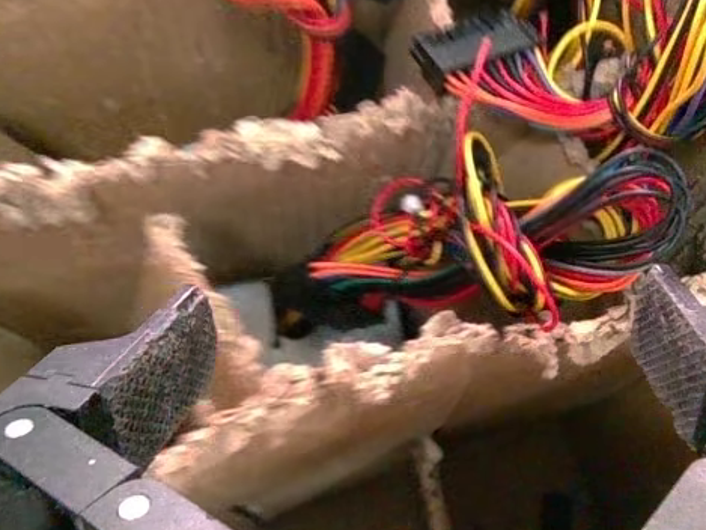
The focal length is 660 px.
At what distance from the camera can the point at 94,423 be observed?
0.104 metres

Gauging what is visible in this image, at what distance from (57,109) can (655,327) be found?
0.879 ft

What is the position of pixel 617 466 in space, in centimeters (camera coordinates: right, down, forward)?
(13.8, 10.4, 33.8)

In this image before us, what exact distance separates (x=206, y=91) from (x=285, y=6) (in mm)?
100

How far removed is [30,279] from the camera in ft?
0.790

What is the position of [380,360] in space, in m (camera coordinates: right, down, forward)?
(0.007, 0.025, 0.175)

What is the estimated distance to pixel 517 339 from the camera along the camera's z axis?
17.9cm

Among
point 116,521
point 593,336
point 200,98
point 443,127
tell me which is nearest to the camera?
point 116,521

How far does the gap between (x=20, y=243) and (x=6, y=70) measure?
97 millimetres

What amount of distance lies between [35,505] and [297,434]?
115 mm

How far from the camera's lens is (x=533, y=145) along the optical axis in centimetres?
21.8

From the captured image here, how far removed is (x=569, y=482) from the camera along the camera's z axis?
36.8 cm

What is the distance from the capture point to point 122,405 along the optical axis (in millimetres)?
110

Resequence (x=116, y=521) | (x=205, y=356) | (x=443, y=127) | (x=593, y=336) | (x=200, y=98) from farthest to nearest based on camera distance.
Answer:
(x=200, y=98)
(x=443, y=127)
(x=593, y=336)
(x=205, y=356)
(x=116, y=521)

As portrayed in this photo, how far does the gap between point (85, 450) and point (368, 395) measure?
0.097m

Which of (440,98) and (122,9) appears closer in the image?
(440,98)

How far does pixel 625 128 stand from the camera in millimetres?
205

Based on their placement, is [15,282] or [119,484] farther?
[15,282]

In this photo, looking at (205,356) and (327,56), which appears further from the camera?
(327,56)

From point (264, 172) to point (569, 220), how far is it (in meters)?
0.098

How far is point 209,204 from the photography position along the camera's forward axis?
225 mm

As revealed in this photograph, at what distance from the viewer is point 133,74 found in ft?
0.958

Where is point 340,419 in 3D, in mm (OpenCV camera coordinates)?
(-3, 47, 201)
